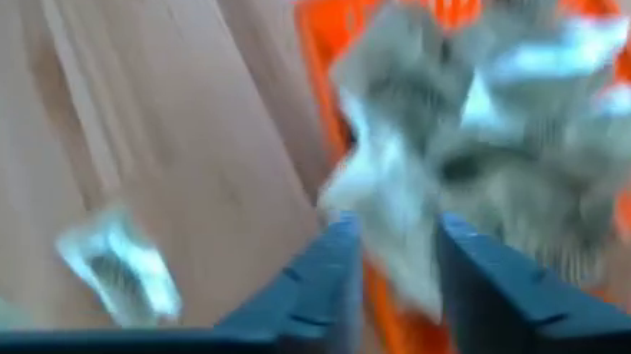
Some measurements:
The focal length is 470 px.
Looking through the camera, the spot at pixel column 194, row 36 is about 24.8 cm away.
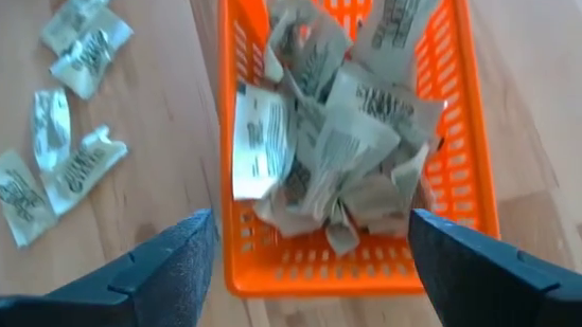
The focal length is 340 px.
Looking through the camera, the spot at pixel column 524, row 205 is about 19.2 cm away.
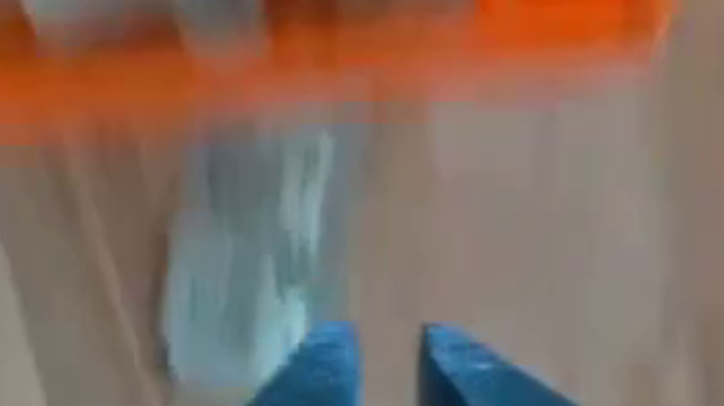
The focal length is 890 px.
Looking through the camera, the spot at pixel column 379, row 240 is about 18.4 cm away.
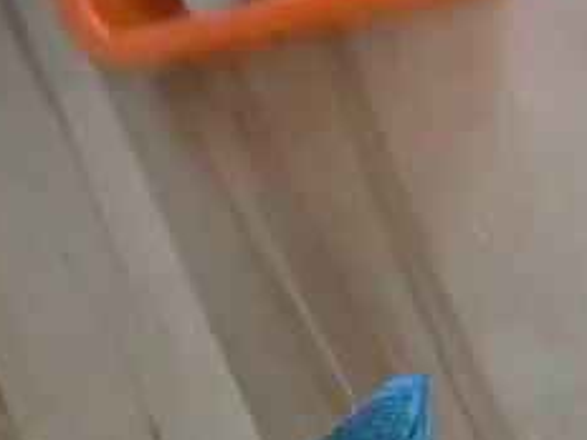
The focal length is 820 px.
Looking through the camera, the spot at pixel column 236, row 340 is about 19.0 cm away.
